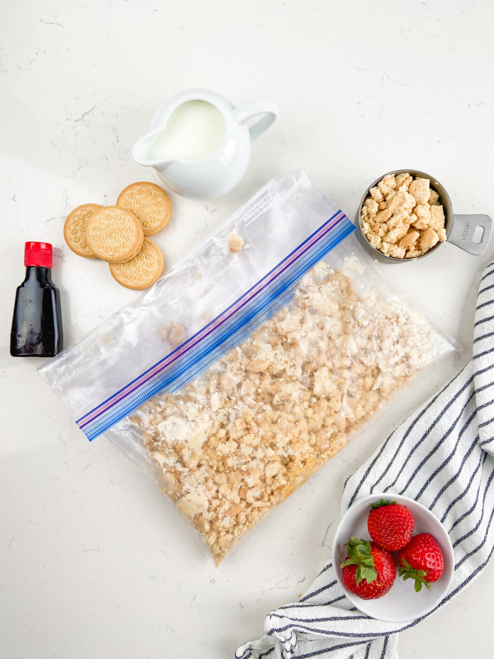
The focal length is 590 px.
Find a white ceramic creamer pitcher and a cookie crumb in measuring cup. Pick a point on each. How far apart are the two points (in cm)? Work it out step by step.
White ceramic creamer pitcher: pixel (202, 141), depth ≈ 43.3 cm
Cookie crumb in measuring cup: pixel (403, 217), depth ≈ 45.0 cm
Difference across the image ≈ 16.2 cm
Depth difference = 45.0 - 43.3 = 1.7 cm
Total distance = sqrt(difference across the image^2 + depth difference^2) = sqrt(16.2^2 + 1.7^2) = 16.3 cm
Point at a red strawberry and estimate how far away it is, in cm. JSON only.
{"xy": [367, 569], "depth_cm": 42.2}
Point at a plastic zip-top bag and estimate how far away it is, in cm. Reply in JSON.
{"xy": [247, 361], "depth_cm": 46.9}
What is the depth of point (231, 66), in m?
0.51
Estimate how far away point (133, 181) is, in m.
0.51
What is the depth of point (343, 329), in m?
0.47
